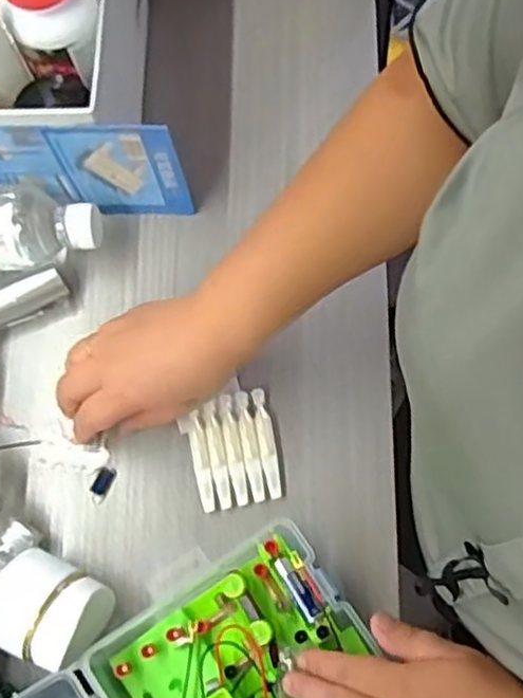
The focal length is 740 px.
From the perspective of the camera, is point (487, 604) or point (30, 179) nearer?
point (487, 604)

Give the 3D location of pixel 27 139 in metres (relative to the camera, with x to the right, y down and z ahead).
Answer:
(-0.151, -0.134, 0.539)

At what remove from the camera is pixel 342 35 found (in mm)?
691

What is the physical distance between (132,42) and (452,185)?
1.560ft

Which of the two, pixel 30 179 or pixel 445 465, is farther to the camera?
pixel 30 179

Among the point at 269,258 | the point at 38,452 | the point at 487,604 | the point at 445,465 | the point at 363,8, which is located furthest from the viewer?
the point at 363,8

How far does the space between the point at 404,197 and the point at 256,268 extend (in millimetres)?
98

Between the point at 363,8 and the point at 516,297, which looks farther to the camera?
the point at 363,8

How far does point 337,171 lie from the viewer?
42.7 cm

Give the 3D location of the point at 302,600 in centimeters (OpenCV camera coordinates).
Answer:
(2.8, 16.8, 47.2)

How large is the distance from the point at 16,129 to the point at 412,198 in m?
0.275

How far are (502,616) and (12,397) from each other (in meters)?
0.394

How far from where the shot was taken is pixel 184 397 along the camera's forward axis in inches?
19.30

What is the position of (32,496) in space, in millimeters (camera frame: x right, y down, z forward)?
(-162, 110, 548)

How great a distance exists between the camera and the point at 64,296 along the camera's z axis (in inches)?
23.01

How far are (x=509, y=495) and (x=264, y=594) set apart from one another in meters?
0.278

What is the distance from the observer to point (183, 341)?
1.561 ft

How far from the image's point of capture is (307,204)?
43.8 cm

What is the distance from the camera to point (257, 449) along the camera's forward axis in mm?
530

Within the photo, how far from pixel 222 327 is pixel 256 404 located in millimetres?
96

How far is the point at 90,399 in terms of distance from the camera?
505mm

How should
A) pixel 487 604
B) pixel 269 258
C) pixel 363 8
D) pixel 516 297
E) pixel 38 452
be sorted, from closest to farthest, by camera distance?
pixel 516 297 → pixel 487 604 → pixel 269 258 → pixel 38 452 → pixel 363 8

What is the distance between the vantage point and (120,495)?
537mm
